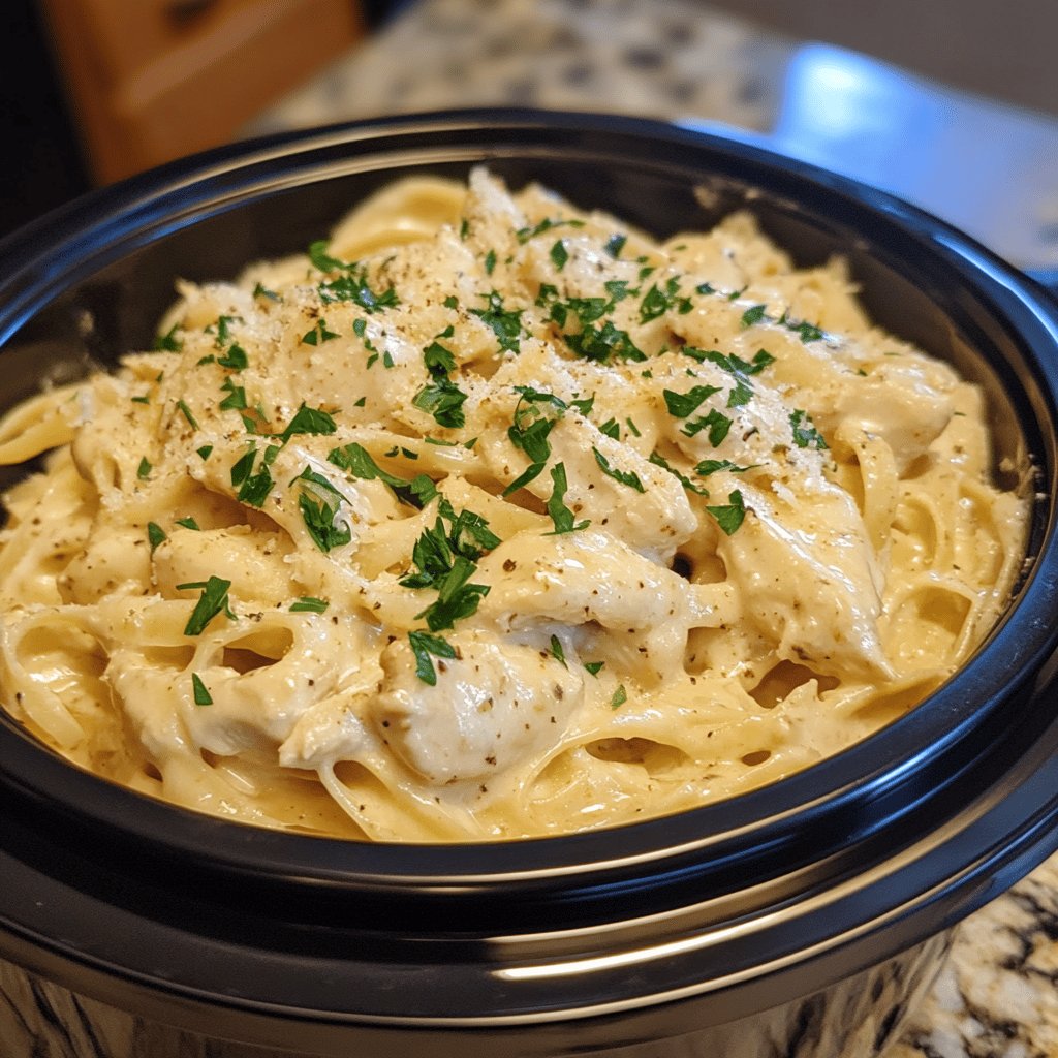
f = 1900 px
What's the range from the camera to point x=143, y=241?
50.6 cm

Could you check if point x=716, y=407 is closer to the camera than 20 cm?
no

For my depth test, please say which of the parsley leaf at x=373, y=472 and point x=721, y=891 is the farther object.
the parsley leaf at x=373, y=472

